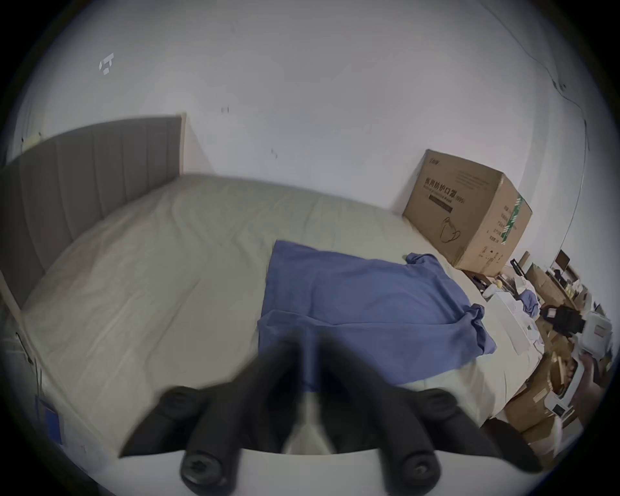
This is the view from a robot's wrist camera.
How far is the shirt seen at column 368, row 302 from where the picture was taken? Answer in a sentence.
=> The camera is 38.6 cm from the shirt seen at column 368, row 302.
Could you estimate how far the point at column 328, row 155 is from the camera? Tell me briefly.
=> About 96.3 cm from the camera.
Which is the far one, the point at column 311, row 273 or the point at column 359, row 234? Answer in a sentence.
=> The point at column 359, row 234 is the more distant one.
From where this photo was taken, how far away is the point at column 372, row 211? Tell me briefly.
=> Close to 99.9 cm.
